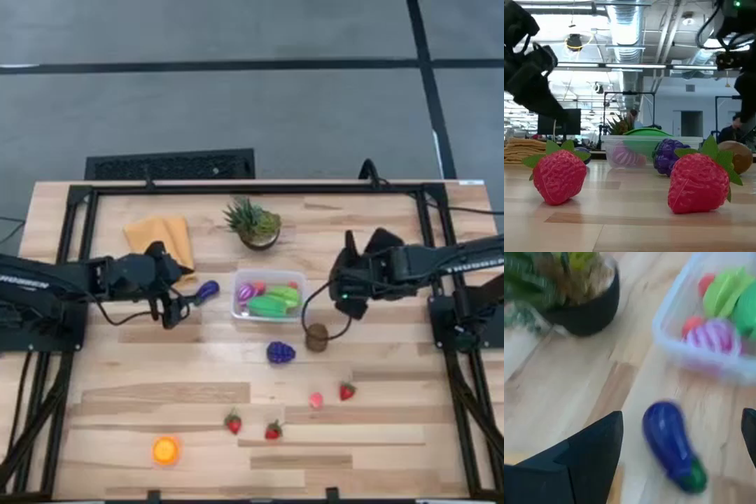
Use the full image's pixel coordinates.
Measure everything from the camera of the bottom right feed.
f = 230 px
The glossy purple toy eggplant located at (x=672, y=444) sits 6 centimetres from the gripper's fingertips.
